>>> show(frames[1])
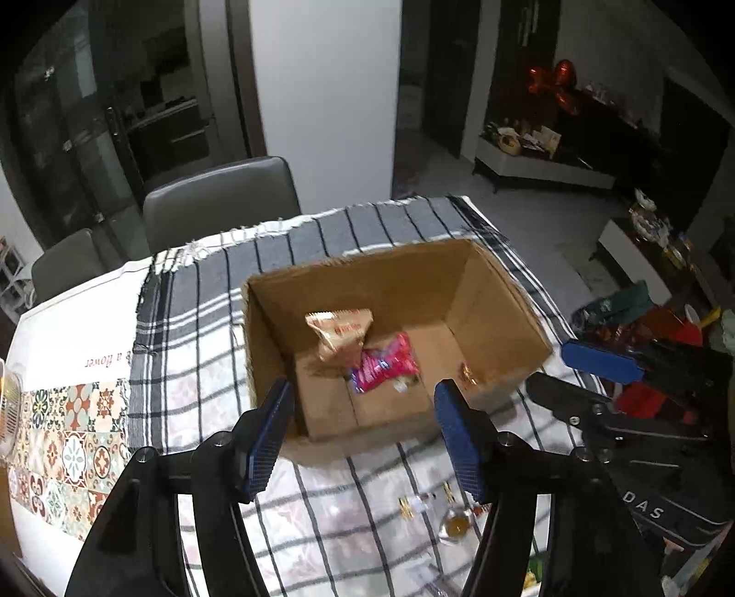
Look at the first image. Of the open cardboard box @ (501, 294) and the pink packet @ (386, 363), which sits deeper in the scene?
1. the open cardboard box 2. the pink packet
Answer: 2
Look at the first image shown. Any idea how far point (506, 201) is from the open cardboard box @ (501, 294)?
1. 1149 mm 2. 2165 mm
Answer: 2
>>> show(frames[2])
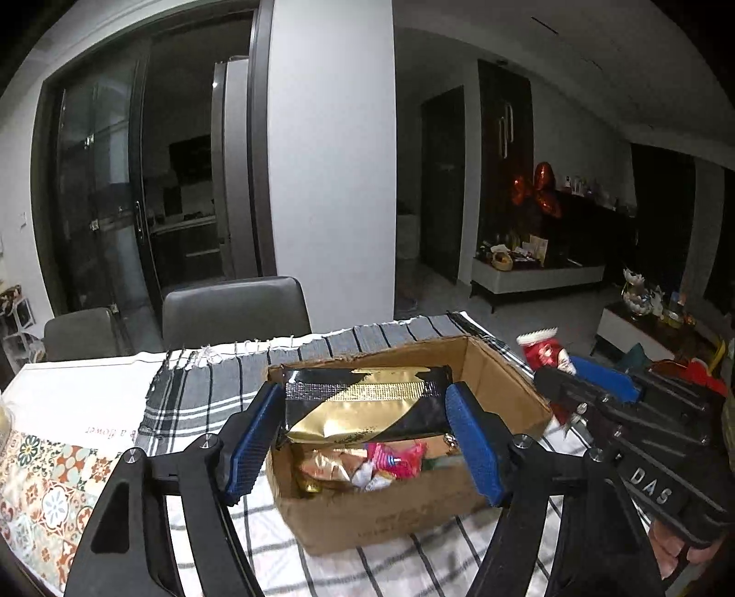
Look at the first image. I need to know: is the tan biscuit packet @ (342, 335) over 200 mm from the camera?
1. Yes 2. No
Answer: 1
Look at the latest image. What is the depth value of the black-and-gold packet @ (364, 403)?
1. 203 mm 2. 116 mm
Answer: 2
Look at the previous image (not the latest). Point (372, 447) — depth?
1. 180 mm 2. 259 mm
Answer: 2
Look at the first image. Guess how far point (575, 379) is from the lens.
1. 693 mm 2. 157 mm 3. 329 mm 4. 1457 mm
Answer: 3
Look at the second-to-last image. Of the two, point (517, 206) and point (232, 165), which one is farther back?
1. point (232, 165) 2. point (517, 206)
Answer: 2
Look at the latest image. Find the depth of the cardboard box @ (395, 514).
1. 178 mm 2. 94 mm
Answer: 1
